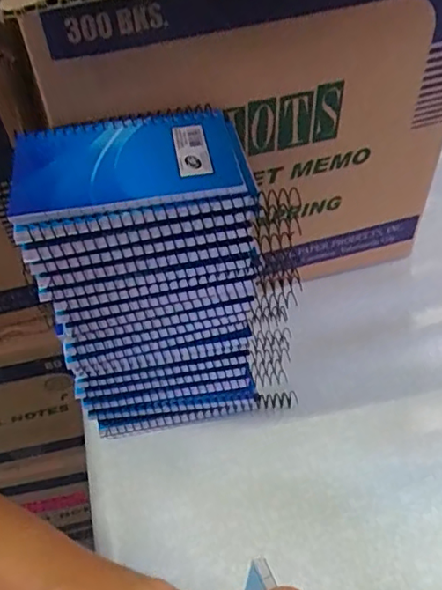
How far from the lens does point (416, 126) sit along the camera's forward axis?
1.468ft

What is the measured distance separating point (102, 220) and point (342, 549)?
0.268m

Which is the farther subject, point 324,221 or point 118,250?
point 324,221

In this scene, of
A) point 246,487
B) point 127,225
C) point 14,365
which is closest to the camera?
point 127,225

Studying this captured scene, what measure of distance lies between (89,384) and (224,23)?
10.23 inches

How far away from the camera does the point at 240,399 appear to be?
1.469ft

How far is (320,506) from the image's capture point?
0.396 m

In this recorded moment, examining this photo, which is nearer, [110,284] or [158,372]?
[110,284]

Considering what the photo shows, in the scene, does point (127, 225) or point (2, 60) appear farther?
point (2, 60)

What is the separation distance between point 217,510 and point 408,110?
325mm

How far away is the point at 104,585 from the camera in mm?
269

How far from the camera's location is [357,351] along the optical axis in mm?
490

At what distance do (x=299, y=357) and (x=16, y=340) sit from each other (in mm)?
351

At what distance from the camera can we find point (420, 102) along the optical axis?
1.416 ft

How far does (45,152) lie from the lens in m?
0.352

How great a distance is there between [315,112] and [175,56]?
0.110 metres

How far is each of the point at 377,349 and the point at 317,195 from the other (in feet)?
0.463

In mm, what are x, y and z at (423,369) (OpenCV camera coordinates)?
(169, 62, 475)

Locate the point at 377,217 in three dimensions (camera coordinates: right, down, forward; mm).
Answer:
(138, -68, 511)

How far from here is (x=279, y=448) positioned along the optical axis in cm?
42.3

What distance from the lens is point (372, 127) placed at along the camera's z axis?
43.4 centimetres

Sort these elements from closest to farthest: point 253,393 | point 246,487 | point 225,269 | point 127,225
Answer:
point 127,225, point 225,269, point 246,487, point 253,393

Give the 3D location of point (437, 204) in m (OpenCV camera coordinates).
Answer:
(0.228, -0.095, 0.612)
